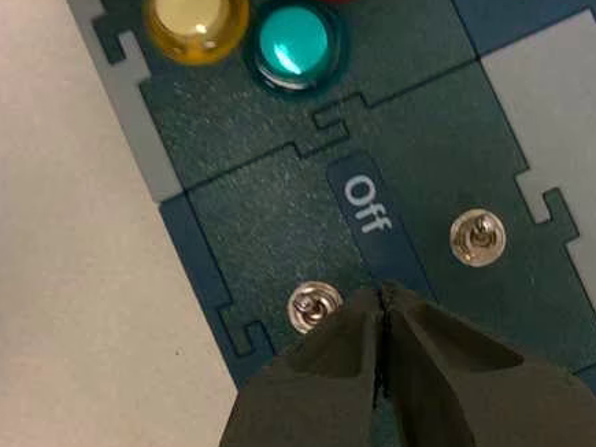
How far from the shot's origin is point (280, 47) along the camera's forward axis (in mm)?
170

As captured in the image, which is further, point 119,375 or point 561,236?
point 119,375

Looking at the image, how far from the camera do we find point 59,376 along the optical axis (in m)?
0.280

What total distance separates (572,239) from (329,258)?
7.3 centimetres

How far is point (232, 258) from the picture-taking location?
181mm

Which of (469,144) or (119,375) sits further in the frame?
(119,375)

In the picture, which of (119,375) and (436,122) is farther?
(119,375)

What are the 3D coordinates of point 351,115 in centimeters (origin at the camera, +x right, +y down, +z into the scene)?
(1.7, -3.3, 17.6)

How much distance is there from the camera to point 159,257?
0.273 metres

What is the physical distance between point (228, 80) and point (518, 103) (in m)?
0.089

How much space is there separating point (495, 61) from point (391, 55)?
1.24 inches

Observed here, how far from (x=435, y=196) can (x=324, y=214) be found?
0.034 meters

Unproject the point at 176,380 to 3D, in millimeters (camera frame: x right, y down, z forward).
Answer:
(-55, 71, 273)

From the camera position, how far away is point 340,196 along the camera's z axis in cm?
17.7

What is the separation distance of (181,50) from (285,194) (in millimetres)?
55

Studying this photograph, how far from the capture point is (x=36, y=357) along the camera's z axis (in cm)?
28.1

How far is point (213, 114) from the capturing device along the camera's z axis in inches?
7.13

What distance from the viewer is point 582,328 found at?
0.169 metres

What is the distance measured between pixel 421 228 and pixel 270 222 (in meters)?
0.046

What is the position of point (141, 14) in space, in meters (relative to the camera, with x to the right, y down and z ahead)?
(-0.048, -0.065, 0.183)

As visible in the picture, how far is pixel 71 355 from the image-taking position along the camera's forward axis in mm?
279
